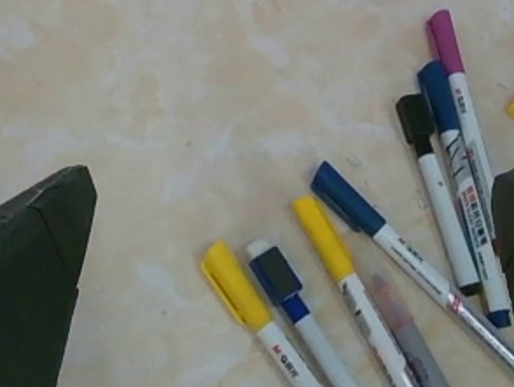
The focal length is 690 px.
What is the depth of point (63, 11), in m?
0.35
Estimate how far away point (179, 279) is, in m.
0.30
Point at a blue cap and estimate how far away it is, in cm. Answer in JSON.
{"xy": [334, 189], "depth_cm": 32.6}
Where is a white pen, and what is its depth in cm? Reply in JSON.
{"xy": [334, 254], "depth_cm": 31.1}
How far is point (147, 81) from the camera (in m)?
0.34
